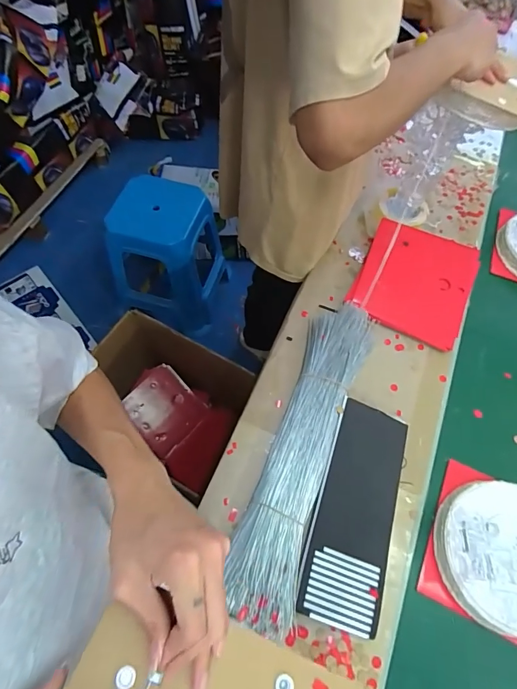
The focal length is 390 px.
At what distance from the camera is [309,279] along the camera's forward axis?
86.7cm

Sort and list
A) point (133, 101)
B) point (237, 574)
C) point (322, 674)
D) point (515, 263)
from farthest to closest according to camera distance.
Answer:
point (133, 101) → point (515, 263) → point (237, 574) → point (322, 674)

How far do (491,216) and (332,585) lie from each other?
91.2 cm

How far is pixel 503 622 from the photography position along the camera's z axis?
556 millimetres

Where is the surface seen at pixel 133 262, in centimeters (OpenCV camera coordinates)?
(-56.4, -36.9, 177.1)

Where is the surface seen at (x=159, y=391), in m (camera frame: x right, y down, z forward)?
(-0.333, 0.157, 1.325)

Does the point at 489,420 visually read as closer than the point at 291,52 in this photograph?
No

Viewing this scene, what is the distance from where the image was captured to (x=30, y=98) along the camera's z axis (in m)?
1.457

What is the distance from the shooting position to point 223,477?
0.662 m

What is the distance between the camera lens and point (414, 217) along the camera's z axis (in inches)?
34.55

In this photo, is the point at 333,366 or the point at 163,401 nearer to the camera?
the point at 333,366

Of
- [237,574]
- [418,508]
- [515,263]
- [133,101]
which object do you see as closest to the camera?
[237,574]

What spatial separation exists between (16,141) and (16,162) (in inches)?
3.36

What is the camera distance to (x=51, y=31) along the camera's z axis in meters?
1.574

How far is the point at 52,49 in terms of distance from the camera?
1.585 metres

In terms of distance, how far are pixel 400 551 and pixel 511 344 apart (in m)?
0.500

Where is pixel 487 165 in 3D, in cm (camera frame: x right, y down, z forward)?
(62.9, -49.2, 108.0)

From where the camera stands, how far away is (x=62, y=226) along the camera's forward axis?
1.925 meters

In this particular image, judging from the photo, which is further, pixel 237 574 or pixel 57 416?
pixel 237 574

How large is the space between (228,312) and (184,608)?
1448mm

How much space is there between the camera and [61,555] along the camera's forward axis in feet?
1.021

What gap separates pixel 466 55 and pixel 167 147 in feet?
6.806
